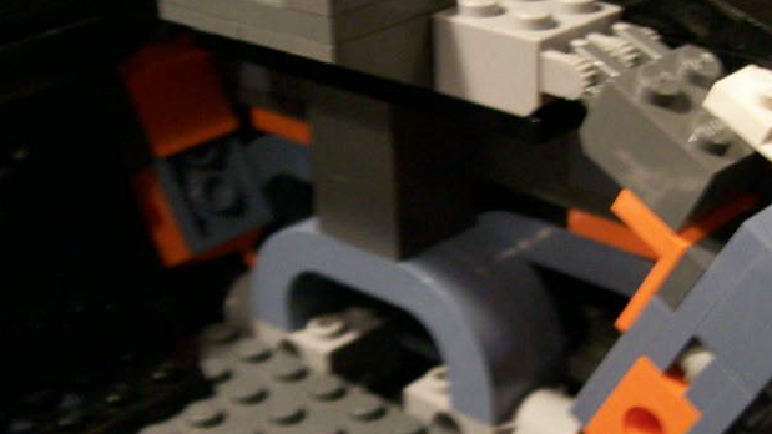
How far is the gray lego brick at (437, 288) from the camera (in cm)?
19.3
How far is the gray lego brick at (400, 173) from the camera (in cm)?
18.3
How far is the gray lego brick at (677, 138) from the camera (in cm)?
15.0
